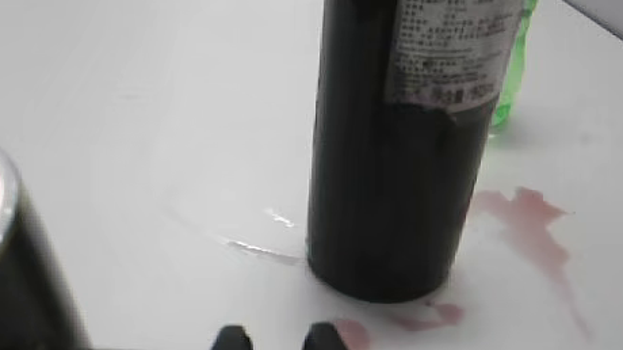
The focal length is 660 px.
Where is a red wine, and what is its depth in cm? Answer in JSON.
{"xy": [416, 35], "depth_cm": 17.8}
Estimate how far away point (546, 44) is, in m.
0.46
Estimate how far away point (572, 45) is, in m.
0.46
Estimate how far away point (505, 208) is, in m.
0.30
